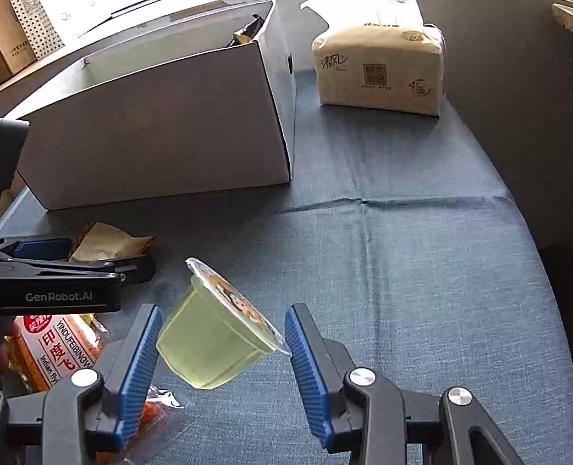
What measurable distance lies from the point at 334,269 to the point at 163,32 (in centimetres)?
36.4

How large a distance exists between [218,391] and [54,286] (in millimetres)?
104

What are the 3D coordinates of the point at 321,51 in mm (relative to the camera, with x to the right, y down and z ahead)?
(44, -184, 313)

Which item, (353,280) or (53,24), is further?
(53,24)

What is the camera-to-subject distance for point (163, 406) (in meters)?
0.162

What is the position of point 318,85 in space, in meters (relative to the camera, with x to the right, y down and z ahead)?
(0.040, -0.160, 0.348)

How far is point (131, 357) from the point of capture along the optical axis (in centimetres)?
8.2

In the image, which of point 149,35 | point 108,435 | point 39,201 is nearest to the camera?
point 108,435

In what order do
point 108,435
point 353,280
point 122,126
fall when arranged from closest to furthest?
1. point 108,435
2. point 353,280
3. point 122,126

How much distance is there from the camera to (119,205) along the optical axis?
0.986 ft

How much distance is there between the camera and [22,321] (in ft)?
0.575

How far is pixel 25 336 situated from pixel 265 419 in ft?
0.545

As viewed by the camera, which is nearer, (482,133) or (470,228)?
(470,228)

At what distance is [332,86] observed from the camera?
0.339 metres

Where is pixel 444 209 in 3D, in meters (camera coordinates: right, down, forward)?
(0.118, -0.016, 0.231)

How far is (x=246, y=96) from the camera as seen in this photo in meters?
0.221

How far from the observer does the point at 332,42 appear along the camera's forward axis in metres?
0.305

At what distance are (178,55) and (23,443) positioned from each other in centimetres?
44.0

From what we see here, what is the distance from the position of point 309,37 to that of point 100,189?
0.350 metres

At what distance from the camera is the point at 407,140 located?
29.4 centimetres

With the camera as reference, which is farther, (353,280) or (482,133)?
(482,133)

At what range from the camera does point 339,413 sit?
7.4 cm

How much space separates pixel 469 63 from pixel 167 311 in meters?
0.523
